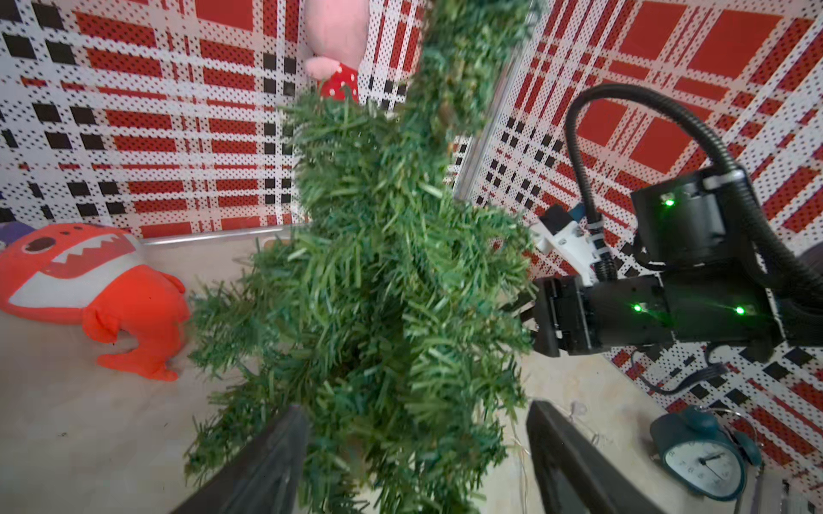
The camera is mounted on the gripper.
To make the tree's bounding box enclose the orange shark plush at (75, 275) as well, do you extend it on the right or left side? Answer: Left
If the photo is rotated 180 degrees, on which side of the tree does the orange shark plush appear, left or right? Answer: Right
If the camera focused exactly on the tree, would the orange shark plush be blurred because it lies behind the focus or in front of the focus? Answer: Behind the focus
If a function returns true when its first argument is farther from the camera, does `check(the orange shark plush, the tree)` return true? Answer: Yes
